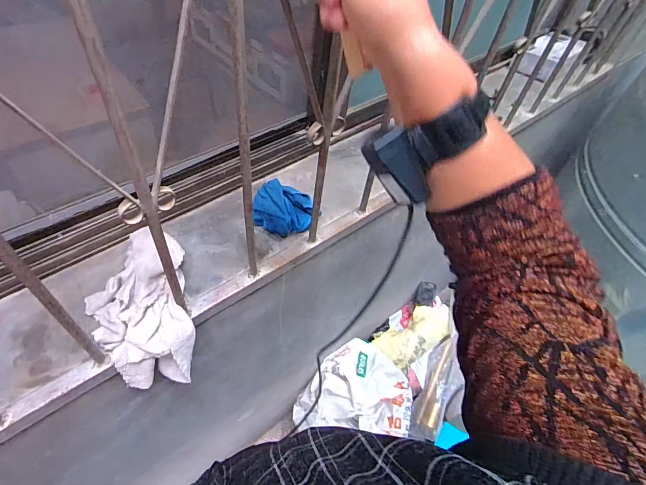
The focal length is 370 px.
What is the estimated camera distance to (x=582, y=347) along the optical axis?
25.9 cm

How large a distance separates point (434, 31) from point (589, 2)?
0.761 metres

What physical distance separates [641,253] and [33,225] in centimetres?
124.5

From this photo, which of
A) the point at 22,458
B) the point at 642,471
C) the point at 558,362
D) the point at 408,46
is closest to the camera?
the point at 642,471

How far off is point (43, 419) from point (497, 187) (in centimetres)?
59.7

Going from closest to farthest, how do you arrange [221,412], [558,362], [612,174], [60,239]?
[558,362], [60,239], [221,412], [612,174]

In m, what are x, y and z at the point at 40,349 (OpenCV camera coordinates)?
(-0.398, 0.151, 0.483)

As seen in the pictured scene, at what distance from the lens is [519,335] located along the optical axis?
0.897ft

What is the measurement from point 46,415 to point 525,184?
0.605 metres

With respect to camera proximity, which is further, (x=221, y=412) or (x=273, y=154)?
(x=221, y=412)

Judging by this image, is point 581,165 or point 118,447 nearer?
point 118,447

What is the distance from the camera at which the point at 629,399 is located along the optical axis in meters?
0.232

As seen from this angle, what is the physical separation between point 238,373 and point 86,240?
41.9cm

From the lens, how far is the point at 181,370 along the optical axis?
0.524 m

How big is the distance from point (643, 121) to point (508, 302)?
984mm

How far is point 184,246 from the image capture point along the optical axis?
2.048 ft

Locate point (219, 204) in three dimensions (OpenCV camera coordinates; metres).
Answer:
(-0.200, -0.073, 0.693)

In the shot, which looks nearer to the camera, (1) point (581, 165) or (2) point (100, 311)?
(2) point (100, 311)

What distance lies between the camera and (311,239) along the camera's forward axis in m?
0.645

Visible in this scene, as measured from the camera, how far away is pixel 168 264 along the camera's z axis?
1.450 ft

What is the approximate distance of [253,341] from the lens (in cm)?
74.3

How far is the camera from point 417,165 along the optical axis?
32.2 cm

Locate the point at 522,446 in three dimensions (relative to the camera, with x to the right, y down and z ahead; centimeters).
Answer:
(11.1, 11.5, 22.3)
